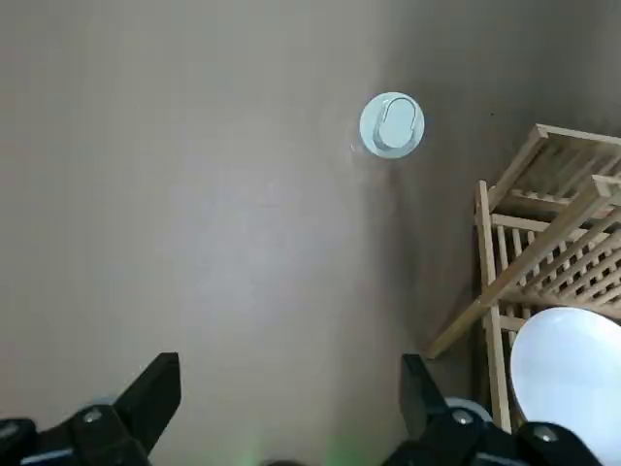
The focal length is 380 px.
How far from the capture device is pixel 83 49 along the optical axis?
21.97 inches

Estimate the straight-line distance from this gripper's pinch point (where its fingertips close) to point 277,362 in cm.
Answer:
53.6

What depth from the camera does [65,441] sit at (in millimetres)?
89

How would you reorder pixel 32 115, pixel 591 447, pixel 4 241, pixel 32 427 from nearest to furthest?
1. pixel 32 427
2. pixel 591 447
3. pixel 32 115
4. pixel 4 241

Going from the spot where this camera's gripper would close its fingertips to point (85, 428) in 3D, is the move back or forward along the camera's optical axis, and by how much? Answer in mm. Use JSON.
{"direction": "back", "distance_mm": 64}

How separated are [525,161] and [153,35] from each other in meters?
0.55

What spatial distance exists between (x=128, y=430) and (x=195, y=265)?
54.2 cm

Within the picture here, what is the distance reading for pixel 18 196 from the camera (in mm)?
611

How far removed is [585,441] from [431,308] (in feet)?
0.87

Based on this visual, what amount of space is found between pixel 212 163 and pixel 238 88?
11.9 cm

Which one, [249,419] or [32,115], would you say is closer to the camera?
[32,115]

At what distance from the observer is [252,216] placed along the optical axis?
1.989ft

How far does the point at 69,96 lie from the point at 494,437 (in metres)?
0.69

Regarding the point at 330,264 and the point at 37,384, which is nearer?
the point at 330,264

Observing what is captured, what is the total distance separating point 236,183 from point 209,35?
21.9 centimetres

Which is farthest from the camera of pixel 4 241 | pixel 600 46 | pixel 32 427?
pixel 4 241

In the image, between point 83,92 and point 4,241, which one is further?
point 4,241

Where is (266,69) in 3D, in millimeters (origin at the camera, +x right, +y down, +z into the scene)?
(-68, -250, 555)

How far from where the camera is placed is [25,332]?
25.94 inches

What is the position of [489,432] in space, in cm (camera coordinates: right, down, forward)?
(4.6, 5.0, 9.6)

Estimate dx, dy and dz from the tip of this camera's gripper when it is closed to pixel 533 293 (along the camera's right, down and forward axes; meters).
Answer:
(0.286, 0.019, 0.314)

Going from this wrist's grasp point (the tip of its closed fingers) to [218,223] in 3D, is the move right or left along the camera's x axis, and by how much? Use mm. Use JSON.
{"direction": "left", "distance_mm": 143}

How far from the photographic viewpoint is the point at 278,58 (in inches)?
21.71

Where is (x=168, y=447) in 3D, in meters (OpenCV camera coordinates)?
(-0.269, 0.391, 0.699)

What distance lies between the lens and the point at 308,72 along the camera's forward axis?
0.55 meters

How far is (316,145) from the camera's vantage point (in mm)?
577

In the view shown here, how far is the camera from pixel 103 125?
1.908 feet
